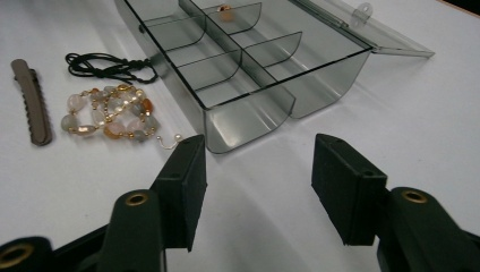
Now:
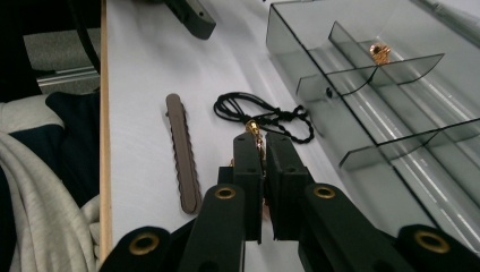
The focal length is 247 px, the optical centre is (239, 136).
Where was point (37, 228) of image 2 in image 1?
out of view
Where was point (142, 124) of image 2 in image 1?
out of view
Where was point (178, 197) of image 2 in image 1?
[28, 136]
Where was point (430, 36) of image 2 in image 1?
out of view
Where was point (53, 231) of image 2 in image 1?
out of view
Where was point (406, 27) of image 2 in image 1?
out of view
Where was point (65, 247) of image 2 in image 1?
out of view
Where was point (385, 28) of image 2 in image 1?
out of view
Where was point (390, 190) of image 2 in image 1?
[181, 85]
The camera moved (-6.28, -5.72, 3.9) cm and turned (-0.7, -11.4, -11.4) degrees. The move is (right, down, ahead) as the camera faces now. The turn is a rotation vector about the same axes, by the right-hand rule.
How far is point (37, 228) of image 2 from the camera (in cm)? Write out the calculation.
In image 1: out of view, so can't triangulate
Estimated depth: about 16.2 cm
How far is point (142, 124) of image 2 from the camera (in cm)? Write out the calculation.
In image 1: out of view, so can't triangulate
Estimated depth: about 16.5 cm
